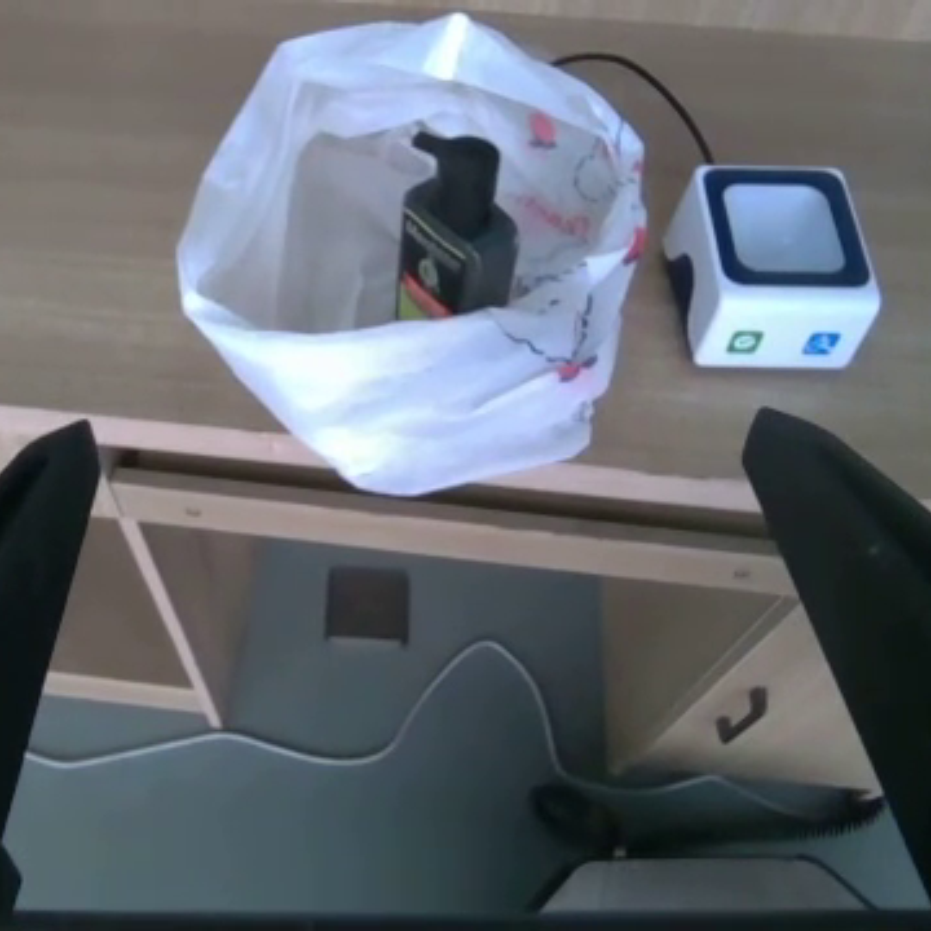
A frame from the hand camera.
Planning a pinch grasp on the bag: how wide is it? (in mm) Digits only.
261
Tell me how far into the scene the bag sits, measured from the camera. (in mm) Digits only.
419
